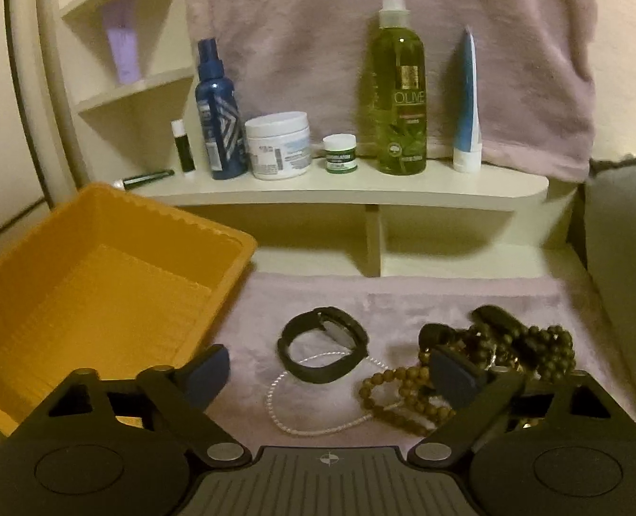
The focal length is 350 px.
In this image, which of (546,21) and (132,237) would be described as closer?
(546,21)

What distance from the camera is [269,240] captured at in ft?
1.47

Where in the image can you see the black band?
(323, 349)

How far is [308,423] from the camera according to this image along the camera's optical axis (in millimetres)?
226

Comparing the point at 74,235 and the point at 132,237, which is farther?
the point at 132,237

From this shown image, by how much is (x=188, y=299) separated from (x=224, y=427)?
14.6cm

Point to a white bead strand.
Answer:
(318, 433)

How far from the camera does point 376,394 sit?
239 mm

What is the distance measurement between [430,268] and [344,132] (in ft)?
0.56

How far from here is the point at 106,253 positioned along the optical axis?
0.35 meters

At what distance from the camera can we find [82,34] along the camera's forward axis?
0.29 meters

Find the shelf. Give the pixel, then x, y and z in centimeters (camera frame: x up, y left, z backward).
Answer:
(354, 193), at (5.7, -3.1, -30.5)

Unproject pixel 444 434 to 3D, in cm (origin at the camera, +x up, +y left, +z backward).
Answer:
(-3.5, -2.5, -6.0)

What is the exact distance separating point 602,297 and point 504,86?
0.22 m

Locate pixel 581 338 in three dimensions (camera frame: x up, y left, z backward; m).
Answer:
(-0.070, -0.232, -0.241)

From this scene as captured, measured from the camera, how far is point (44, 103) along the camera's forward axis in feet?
1.28

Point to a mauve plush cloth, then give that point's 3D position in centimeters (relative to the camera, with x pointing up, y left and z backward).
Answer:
(424,302), at (-4.0, -9.8, -31.3)

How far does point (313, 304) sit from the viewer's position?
1.080 feet

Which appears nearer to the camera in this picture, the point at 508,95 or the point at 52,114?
the point at 508,95

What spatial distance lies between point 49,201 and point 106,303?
0.36 metres

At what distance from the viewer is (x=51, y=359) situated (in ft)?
0.77
